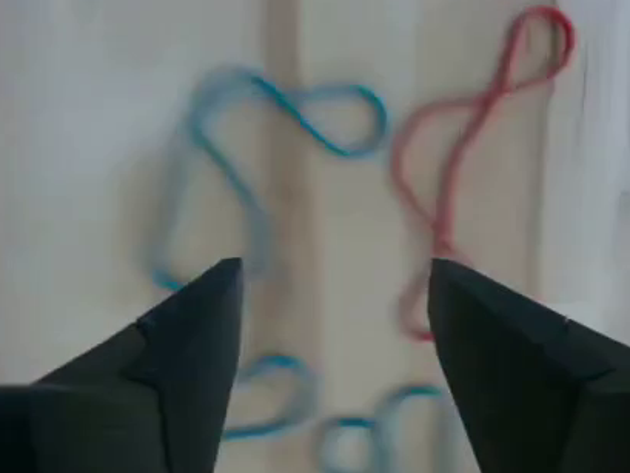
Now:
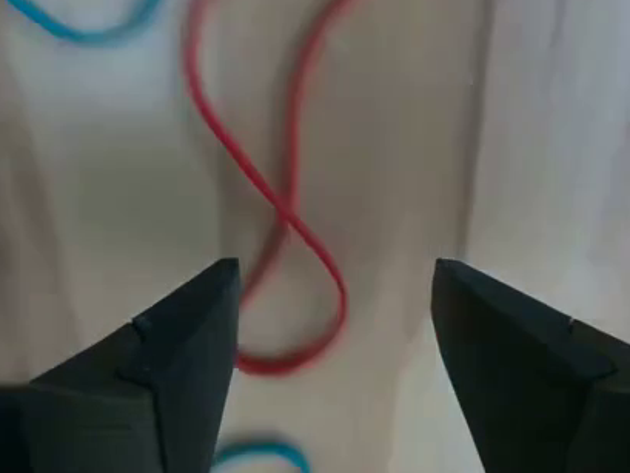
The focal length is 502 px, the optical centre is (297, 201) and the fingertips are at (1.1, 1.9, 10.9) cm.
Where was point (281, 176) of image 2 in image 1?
[439, 215]
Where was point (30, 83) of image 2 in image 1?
[318, 178]
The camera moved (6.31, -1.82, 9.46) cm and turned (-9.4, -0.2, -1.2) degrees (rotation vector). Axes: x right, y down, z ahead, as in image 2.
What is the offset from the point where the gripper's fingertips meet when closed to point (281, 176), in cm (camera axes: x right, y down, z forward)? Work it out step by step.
Same point in image 1: (439, 215)
Lens distortion: small
Without the rotation = (439, 215) rotated by (9.4, 0.2, 1.2) degrees = (443, 135)
Shift in x = 443 − 281 = 162 px
Pixels from centre = 443 − 297 = 146 px
Depth = (focal length × move right − pixels from centre × move ahead) / shift = (502 × 6.31 − 146 × 9.46) / 162 = (3167.62 − 1381.16) / 162 = 1786.46 / 162 = 11.0 cm
Right of the camera = (x − centre x) × depth / focal length = (281 − 297) × 11.0 / 502 = -0.4 cm
Down from the camera = (y − centre y) × depth / focal length = (176 − 201) × 11.0 / 502 = -0.5 cm
From the fingertips = (right, down, depth) − fingertips = (-0.4, -0.5, 11.0) − (1.1, 1.9, 10.9) = (-1.5, -2.4, 0.1) cm
Between the fingers? no
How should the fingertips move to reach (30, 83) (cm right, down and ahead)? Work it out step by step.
Same point in image 1: (318, 178)
Lens distortion: small
Without the rotation = (318, 178) rotated by (9.4, 0.2, 1.2) degrees = (322, 95)
Shift in x = 322 − 30 = 292 px
Pixels from centre = 322 − 297 = 25 px
Depth = (focal length × move right − pixels from centre × move ahead) / shift = (502 × 6.31 − 25 × 9.46) / 292 = (3167.62 − 236.5) / 292 = 2931.12 / 292 = 10.0 cm
Right of the camera = (x − centre x) × depth / focal length = (30 − 297) × 10.0 / 502 = -5.3 cm
Down from the camera = (y − centre y) × depth / focal length = (83 − 201) × 10.0 / 502 = -2.4 cm
From the fingertips = (right, down, depth) − fingertips = (-5.3, -2.4, 10.0) − (1.1, 1.9, 10.9) = (-6.4, -4.3, -0.9) cm
Between the fingers? no
